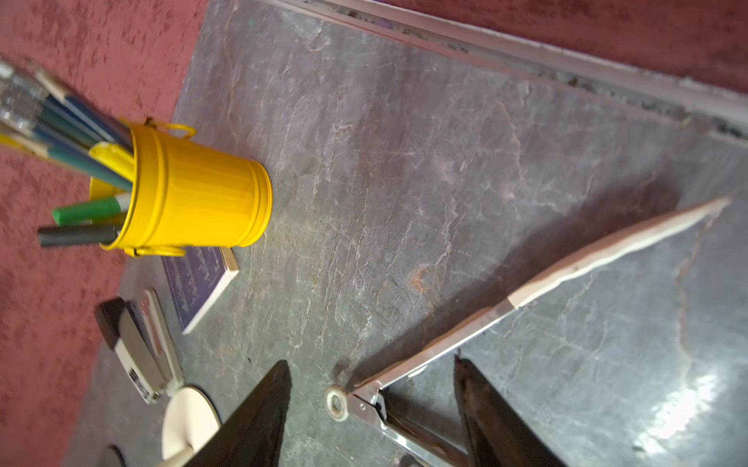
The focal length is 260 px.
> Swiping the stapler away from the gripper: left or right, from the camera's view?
left
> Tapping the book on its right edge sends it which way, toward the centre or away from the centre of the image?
away from the centre
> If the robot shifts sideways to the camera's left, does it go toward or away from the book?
toward
